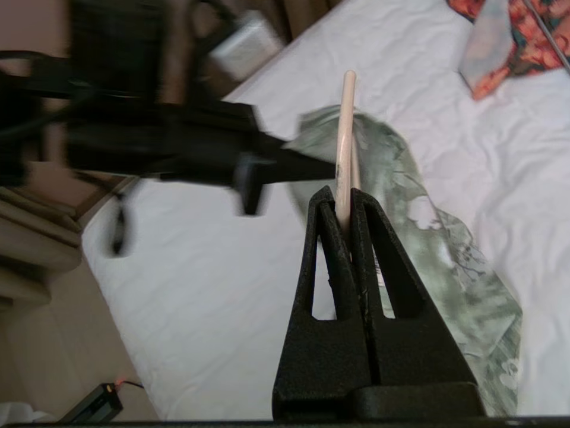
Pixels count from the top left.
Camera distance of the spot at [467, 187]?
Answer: approx. 61.4 cm
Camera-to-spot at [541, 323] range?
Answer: approx. 49.2 cm
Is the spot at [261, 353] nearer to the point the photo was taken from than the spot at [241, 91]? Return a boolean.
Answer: true
